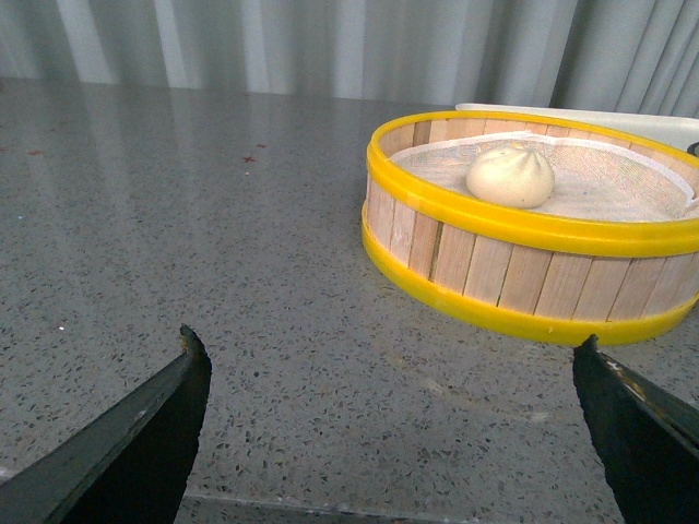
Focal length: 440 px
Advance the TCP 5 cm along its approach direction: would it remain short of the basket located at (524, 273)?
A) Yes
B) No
A
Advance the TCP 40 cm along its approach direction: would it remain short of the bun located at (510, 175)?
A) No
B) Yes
A
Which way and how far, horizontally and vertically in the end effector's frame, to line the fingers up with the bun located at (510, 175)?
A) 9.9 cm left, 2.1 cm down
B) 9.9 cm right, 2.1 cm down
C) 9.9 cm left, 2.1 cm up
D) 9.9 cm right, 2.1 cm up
B
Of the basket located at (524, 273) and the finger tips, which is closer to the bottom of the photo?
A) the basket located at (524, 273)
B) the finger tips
B
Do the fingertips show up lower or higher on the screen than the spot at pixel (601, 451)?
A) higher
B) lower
A
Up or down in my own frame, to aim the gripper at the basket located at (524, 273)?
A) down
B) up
A
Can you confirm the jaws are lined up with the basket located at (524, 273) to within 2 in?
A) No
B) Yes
A
